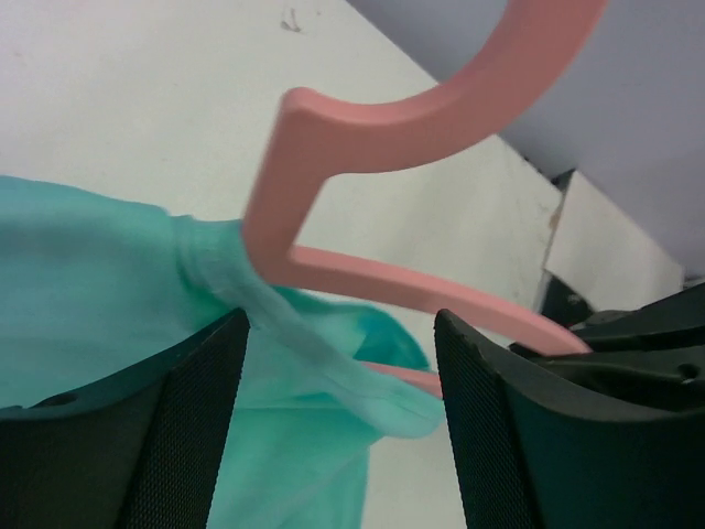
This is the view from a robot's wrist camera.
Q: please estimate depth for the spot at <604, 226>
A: Approximately 0.651 metres.
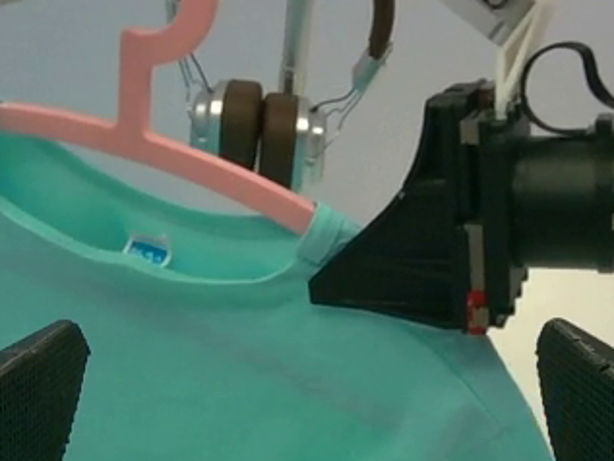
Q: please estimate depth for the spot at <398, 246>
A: Approximately 0.331 metres.
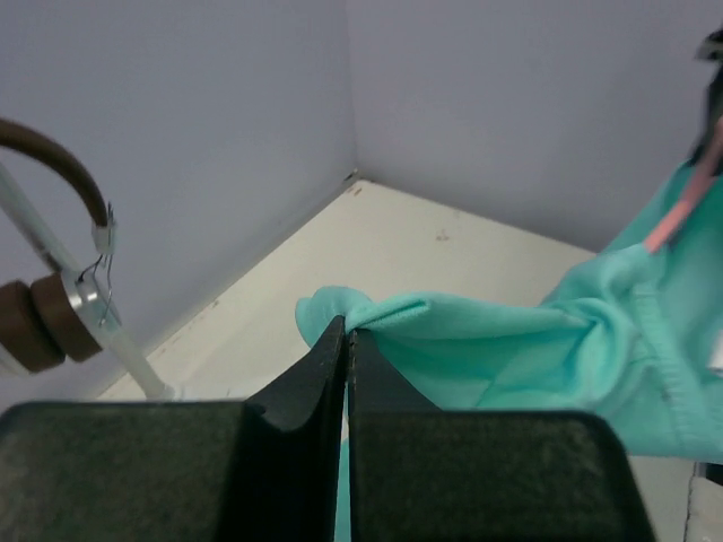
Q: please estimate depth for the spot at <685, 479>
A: Approximately 0.499 metres.
